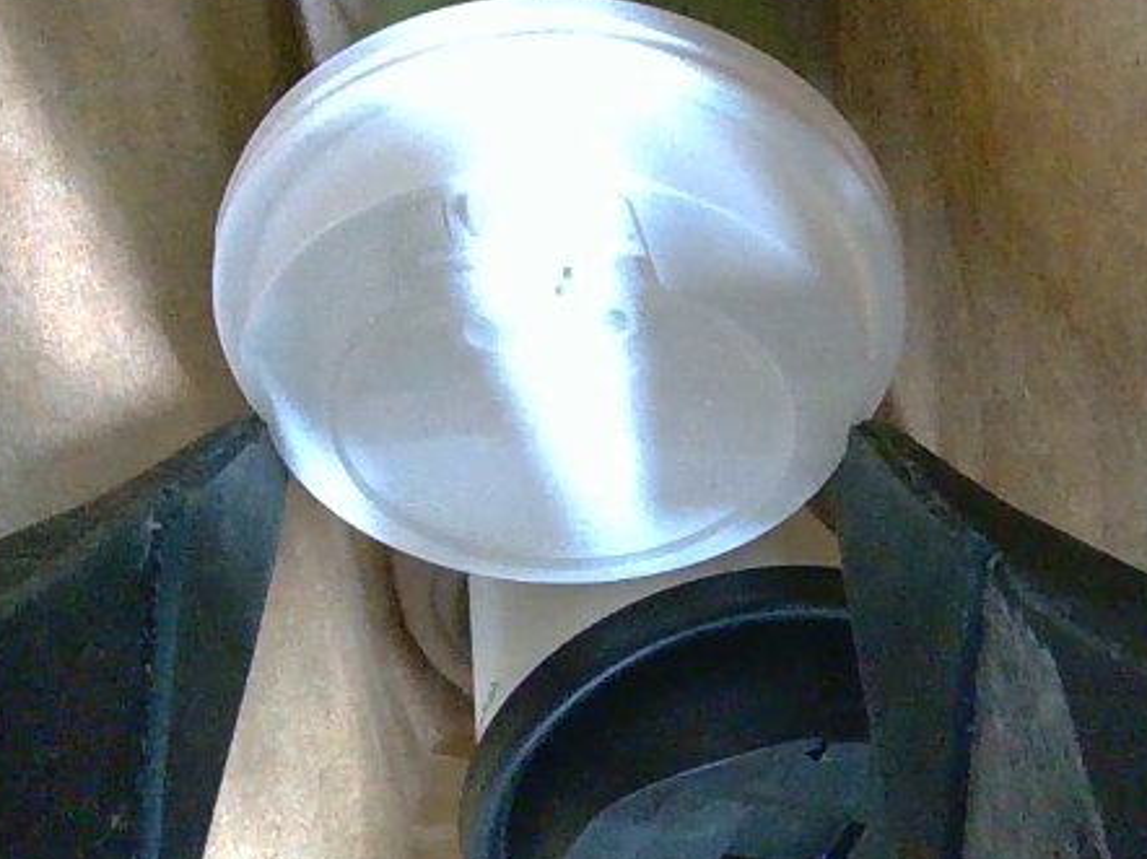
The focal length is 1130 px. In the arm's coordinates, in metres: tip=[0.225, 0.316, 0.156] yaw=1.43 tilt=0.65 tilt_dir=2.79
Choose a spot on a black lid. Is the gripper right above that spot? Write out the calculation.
Black lid: at (673, 766)
Going straight down, the gripper lands at: (557, 437)
Error right in the image ≈ 0.013 m
Error up in the image ≈ -0.043 m
Image right, in the arm's axes = (cos(yaw), sin(yaw)) = (cos(1.43), sin(1.43)) = (0.140, 0.990)
Image up, in the arm's axes = (-sin(yaw), cos(yaw)) = (-0.990, 0.140)
Move = error right × image right + error up × image up = 0.013 × (0.140, 0.990) + (-0.043) × (-0.990, 0.140) = (0.044, 0.007) m
Goal = tip + move = (0.225, 0.316) + (0.044, 0.007) = (0.269, 0.323) m
Distance to move = √(0.044² + 0.007²) = 0.045 m
Lined up (within 0.02 m)? 0.045 ≥ 0.02, so no
